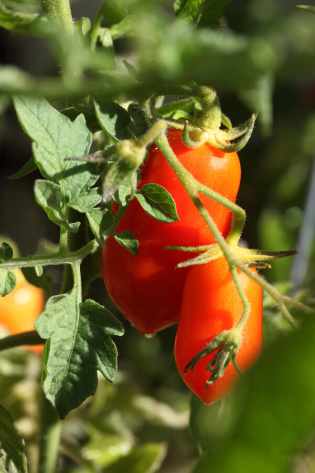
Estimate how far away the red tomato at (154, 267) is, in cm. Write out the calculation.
Endpoints: (211, 146), (126, 318)
Physical span ~ 8.1 cm
Span in the image = sqrt((211 - 126)**2 + (318 - 146)**2) = 192 px
Focal length ~ 1450 px
Depth = focal length * physical span / span in the image = 1450 * 8.1 / 192 = 61.2 cm
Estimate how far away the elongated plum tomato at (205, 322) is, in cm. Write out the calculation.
Endpoints: (225, 261), (202, 401)
Physical span ~ 5.8 cm
Span in the image = sqrt((225 - 202)**2 + (401 - 261)**2) = 142 px
Depth = focal length * physical span / span in the image = 1450 * 5.8 / 142 = 59.2 cm
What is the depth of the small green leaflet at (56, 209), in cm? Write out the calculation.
Endpoints: (39, 179), (69, 232)
Physical span ~ 2.4 cm
Span in the image = sqrt((69 - 39)**2 + (232 - 179)**2) = 61 px
Depth = focal length * physical span / span in the image = 1450 * 2.4 / 61 = 57.0 cm
